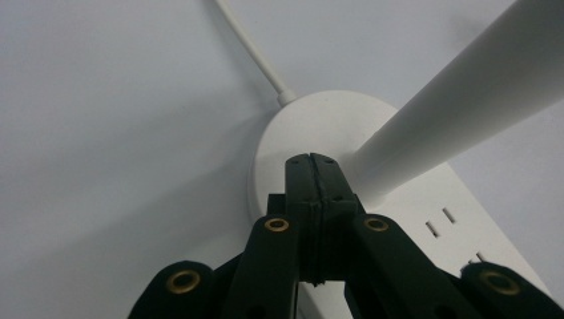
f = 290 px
the spot at 131,12 distance from lens = 18.1 centimetres.
d(the spot at 495,267, the spot at 64,52) = 21.2 centimetres.
depth separation the spot at 495,267 to the spot at 363,129 = 8.7 centimetres.
closer to camera (the spot at 277,249 vs the spot at 64,52) = The spot at 277,249.
straight-line distance the spot at 131,12 to the spot at 500,101 = 20.2 centimetres.
the spot at 500,101 depth value = 6.4 centimetres.
point-to-point distance the spot at 287,253–the spot at 277,249 = 0.3 centimetres.
